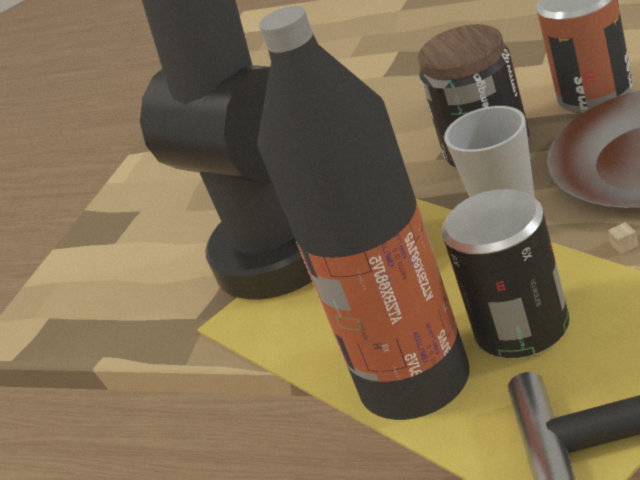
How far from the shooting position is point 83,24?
3.62 m

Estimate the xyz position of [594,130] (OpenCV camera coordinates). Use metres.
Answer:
(0.254, -0.101, 1.050)

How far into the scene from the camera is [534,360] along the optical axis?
0.84m

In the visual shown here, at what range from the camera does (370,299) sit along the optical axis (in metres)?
0.77

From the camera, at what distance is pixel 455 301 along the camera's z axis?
92.8 centimetres

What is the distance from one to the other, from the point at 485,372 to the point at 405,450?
2.811 ft

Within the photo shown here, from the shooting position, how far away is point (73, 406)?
202.2 cm

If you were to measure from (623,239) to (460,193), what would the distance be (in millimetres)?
192

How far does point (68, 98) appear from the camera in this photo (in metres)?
3.17

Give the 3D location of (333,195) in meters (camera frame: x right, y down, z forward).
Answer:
(0.009, -0.028, 0.723)

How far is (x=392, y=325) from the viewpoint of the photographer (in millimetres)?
784

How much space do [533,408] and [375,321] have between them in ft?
0.40

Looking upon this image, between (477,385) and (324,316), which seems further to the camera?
(324,316)

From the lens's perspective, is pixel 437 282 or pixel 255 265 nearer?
pixel 437 282

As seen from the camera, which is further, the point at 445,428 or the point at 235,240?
the point at 235,240

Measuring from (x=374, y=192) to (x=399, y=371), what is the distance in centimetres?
14.8

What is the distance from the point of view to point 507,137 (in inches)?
38.14

